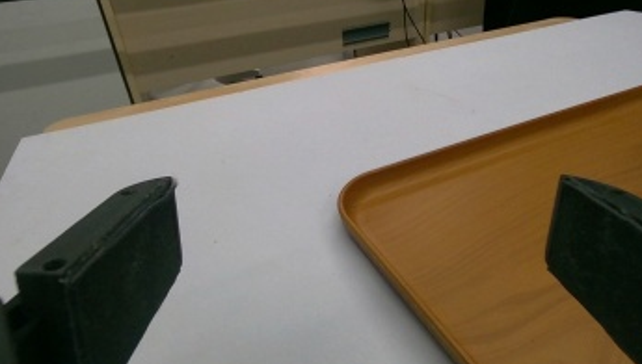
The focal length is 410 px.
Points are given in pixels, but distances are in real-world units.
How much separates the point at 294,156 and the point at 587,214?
0.226 meters

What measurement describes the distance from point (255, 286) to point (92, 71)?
50.01 inches

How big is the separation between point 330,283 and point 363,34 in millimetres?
1498

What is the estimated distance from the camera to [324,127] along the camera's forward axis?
334 millimetres

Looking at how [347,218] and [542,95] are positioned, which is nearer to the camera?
[347,218]

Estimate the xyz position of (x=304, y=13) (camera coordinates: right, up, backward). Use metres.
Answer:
(-0.060, 0.600, -1.415)

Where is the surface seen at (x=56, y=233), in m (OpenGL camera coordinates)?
(-0.157, -0.030, -0.239)

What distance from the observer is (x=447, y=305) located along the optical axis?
0.564 feet

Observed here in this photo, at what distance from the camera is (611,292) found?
0.257 feet

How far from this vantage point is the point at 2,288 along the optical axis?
0.203 metres

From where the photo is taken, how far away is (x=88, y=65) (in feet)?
3.918

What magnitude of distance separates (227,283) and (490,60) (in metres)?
0.395

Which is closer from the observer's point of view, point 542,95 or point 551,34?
point 542,95

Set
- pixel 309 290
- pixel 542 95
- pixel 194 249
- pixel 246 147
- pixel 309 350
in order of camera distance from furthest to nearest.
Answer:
pixel 542 95
pixel 246 147
pixel 194 249
pixel 309 290
pixel 309 350

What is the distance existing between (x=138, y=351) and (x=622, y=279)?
0.168 meters

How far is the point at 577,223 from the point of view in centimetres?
8.6

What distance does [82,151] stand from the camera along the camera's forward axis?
0.329 m

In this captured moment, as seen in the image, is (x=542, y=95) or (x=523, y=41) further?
(x=523, y=41)

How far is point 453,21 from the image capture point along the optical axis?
65.44 inches

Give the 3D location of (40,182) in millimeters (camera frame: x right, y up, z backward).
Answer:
(-203, -1, -289)

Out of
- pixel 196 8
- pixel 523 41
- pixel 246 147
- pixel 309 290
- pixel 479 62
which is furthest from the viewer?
pixel 196 8

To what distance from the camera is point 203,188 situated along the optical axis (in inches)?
10.58

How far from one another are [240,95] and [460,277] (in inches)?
11.62
